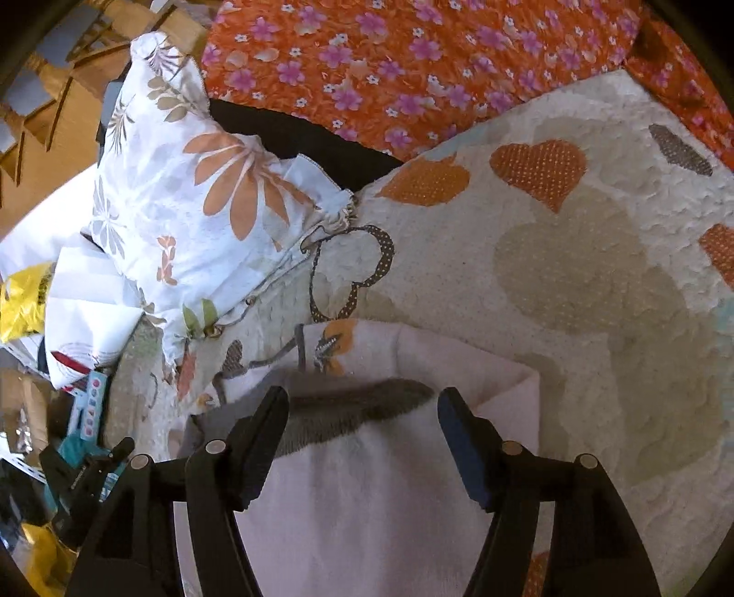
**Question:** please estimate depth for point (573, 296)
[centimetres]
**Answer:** The distance between the lens and point (573, 296) is 13.7 cm.

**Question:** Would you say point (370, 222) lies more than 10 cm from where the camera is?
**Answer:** yes

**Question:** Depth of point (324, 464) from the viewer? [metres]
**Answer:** The estimated depth of point (324, 464) from the camera is 0.171 m.

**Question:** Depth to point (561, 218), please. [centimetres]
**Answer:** The estimated depth of point (561, 218) from the camera is 15.5 cm.

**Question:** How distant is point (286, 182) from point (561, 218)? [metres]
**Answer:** Point (561, 218) and point (286, 182) sit about 0.282 m from each other.

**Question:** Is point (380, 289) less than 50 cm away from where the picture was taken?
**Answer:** yes

